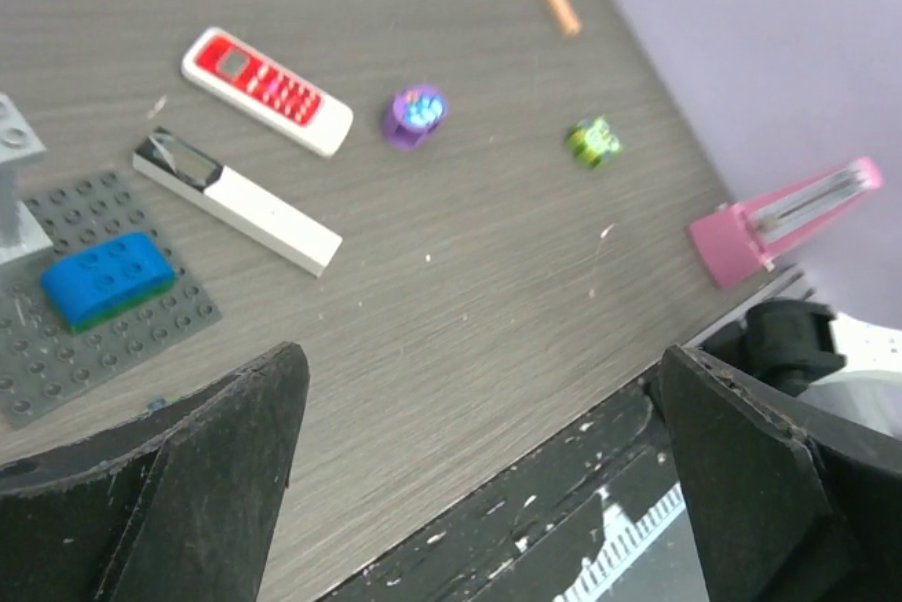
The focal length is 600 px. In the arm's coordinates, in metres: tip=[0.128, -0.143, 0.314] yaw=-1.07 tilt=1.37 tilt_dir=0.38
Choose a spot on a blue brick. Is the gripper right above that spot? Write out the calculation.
Blue brick: at (117, 273)
Going straight down, the gripper lands at: (253, 493)
Error right in the picture ~ -0.107 m
Error up in the picture ~ 0.113 m
Picture right, in the arm's axes = (cos(yaw), sin(yaw)) = (cos(-1.07), sin(-1.07)) = (0.480, -0.877)
Picture up, in the arm's axes = (-sin(yaw), cos(yaw)) = (0.877, 0.480)
Move = error right * picture right + error up * picture up = -0.107 * (0.480, -0.877) + 0.113 * (0.877, 0.480) = (0.048, 0.148) m
Target = tip + move = (0.128, -0.143) + (0.048, 0.148) = (0.176, 0.005) m
Length of the move = sqrt(0.048**2 + 0.148**2) = 0.156 m
Lined up (within 0.02 m)? 0.156 >= 0.02, so no
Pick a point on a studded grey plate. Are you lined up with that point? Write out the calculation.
Studded grey plate: at (36, 362)
Going straight down, the gripper lands at: (253, 493)
Error right in the picture ~ -0.136 m
Error up in the picture ~ 0.063 m
Picture right, in the arm's axes = (cos(yaw), sin(yaw)) = (cos(-1.07), sin(-1.07)) = (0.480, -0.877)
Picture up, in the arm's axes = (-sin(yaw), cos(yaw)) = (0.877, 0.480)
Move = error right * picture right + error up * picture up = -0.136 * (0.480, -0.877) + 0.063 * (0.877, 0.480) = (-0.010, 0.150) m
Target = tip + move = (0.128, -0.143) + (-0.010, 0.150) = (0.118, 0.007) m
Length of the move = sqrt((-0.010)**2 + 0.150**2) = 0.150 m
Lined up (within 0.02 m)? 0.150 >= 0.02, so no
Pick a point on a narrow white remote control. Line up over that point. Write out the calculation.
Narrow white remote control: at (227, 66)
Going straight down, the gripper lands at: (253, 493)
Error right in the picture ~ -0.082 m
Error up in the picture ~ 0.322 m
Picture right, in the arm's axes = (cos(yaw), sin(yaw)) = (cos(-1.07), sin(-1.07)) = (0.480, -0.877)
Picture up, in the arm's axes = (-sin(yaw), cos(yaw)) = (0.877, 0.480)
Move = error right * picture right + error up * picture up = -0.082 * (0.480, -0.877) + 0.322 * (0.877, 0.480) = (0.243, 0.226) m
Target = tip + move = (0.128, -0.143) + (0.243, 0.226) = (0.371, 0.083) m
Length of the move = sqrt(0.243**2 + 0.226**2) = 0.332 m
Lined up to begin with (within 0.02 m)? 0.332 >= 0.02, so no
